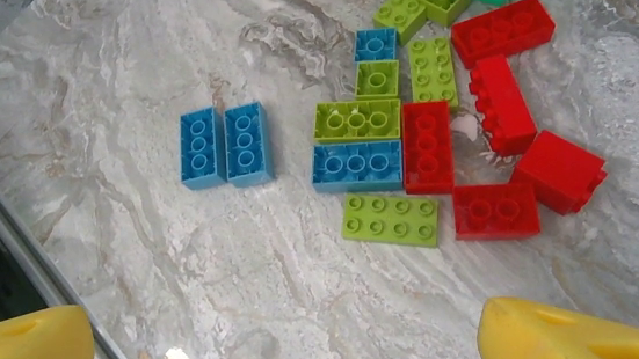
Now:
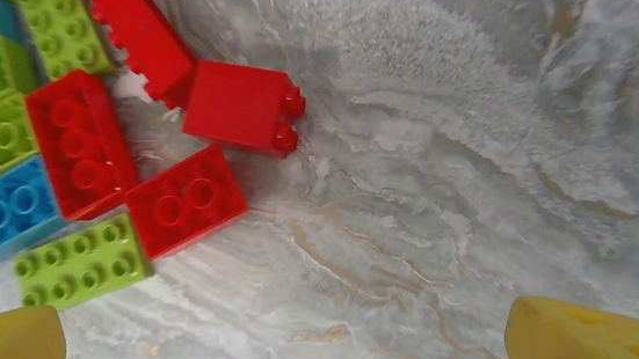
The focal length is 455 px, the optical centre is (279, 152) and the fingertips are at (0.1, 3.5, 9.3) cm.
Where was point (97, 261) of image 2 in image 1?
[406, 221]
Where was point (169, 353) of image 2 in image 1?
[427, 302]
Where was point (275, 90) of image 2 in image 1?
[593, 168]
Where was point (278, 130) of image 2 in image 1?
[585, 193]
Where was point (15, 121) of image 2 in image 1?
[389, 114]
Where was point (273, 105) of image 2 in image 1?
[588, 177]
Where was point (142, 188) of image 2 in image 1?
[466, 188]
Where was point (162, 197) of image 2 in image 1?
[479, 200]
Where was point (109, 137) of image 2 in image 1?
[449, 149]
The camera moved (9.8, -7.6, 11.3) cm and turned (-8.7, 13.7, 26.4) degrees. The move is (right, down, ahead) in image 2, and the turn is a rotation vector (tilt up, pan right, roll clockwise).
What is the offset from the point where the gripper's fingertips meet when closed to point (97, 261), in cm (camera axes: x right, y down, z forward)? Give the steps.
In image 1: (406, 221)
Lens distortion: small
Corrected for the turn = (406, 221) rotated by (8.7, -13.7, -26.4) degrees = (298, 115)
Disparity in x = 298 - 97 = 201 px
Pixels from centre = 298 - 279 = 19 px
Depth = (focal length · move right - pixels from centre · move ahead) / disparity = (455 · 9.8 - 19 · 11.3) / 201 = (4459 - 214.7) / 201 = 4244.3 / 201 = 21.1 cm
Right of the camera = (x - centre x) · depth / focal length = (97 - 279) · 21.1 / 455 = -8.4 cm
Down from the camera = (y - centre y) · depth / focal length = (261 - 152) · 21.1 / 455 = 5.1 cm
Offset = (right, down, depth) - fingertips = (-8.4, 5.1, 21.1) - (0.1, 3.5, 9.3) = (-8.5, 1.6, 11.8) cm
Between the fingers? no
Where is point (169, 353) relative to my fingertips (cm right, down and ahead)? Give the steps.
In image 1: (427, 302)
Lens distortion: small
Corrected for the turn = (427, 302) rotated by (8.7, -13.7, -26.4) degrees = (346, 174)
Disparity in y = 174 - 353 = -179 px
Pixels from centre = 174 - 152 = 22 px
Depth = (focal length · move down - pixels from centre · move ahead) / disparity = (455 · (-7.6) - 22 · 11.3) / (-179) = (-3458 - 248.6) / (-179) = -3706.6 / (-179) = 20.7 cm
Right of the camera ≈ -5.1 cm
Down from the camera ≈ 9.3 cm
Offset = (right, down, depth) - fingertips = (-5.1, 9.3, 20.7) - (0.1, 3.5, 9.3) = (-5.2, 5.8, 11.4) cm
Between the fingers? no
